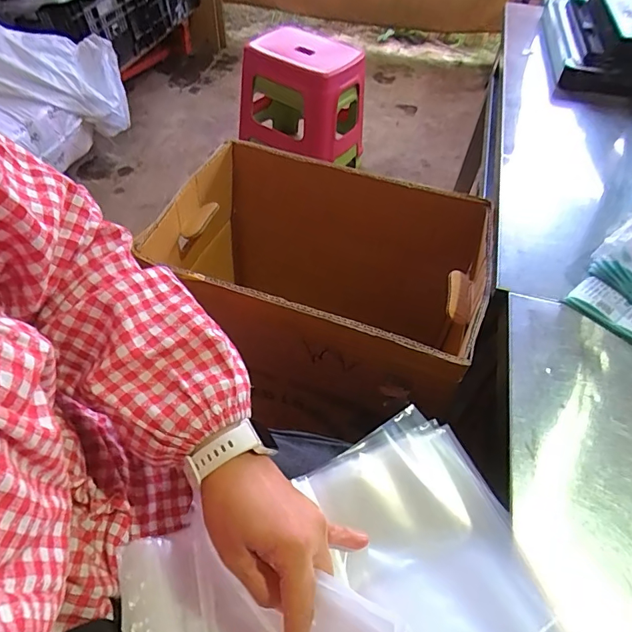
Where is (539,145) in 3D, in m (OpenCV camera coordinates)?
(0.452, -0.345, 0.960)

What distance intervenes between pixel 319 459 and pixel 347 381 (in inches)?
7.56

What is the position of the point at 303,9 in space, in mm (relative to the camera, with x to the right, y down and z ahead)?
(-62, -1480, 2273)

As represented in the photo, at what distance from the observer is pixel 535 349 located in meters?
0.454

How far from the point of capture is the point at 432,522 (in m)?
0.348

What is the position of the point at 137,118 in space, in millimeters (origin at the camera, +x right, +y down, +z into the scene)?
(-668, -738, 1722)

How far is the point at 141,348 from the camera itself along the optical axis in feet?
0.966

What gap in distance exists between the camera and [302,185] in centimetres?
73.1

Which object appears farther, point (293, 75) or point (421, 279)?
point (293, 75)

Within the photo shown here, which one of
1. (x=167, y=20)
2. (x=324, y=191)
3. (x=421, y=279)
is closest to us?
(x=324, y=191)

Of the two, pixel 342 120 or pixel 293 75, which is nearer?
pixel 293 75

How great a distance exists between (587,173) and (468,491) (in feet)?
2.770

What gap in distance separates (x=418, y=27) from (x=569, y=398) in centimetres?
222.1

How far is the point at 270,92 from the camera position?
1351 mm

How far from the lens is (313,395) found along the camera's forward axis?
0.624 m

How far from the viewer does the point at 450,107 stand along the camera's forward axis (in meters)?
1.887

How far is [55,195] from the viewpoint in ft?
0.951

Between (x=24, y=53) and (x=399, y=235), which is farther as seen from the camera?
(x=24, y=53)

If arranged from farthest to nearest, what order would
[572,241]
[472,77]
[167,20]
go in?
[472,77] → [167,20] → [572,241]

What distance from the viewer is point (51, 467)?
229mm

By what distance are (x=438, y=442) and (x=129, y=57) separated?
170.5cm

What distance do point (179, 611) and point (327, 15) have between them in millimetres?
2553

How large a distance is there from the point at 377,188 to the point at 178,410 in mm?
500
